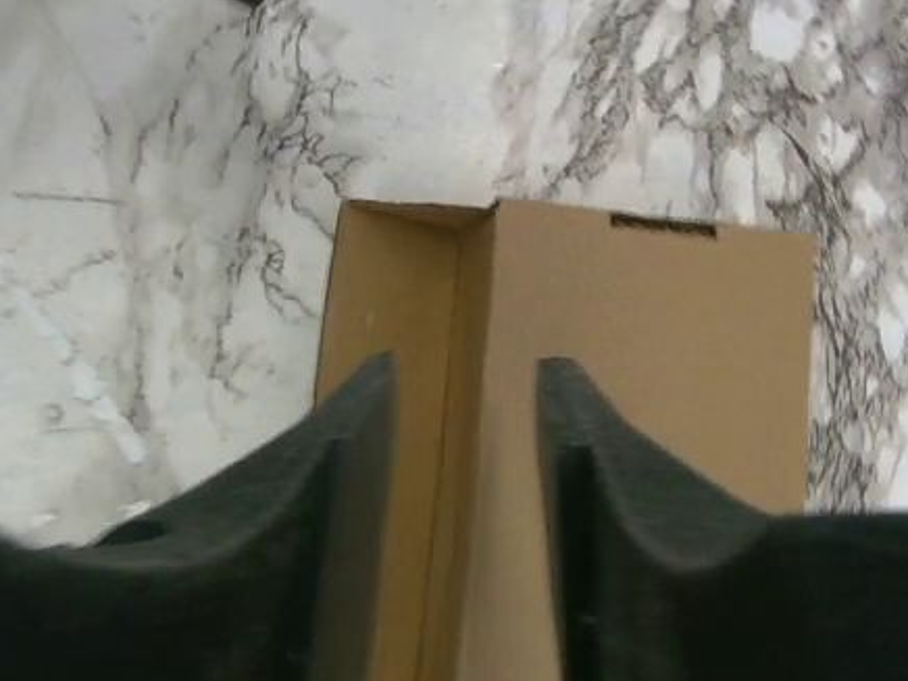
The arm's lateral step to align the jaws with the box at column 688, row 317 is 2 inches right.
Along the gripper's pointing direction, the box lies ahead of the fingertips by 2 inches.
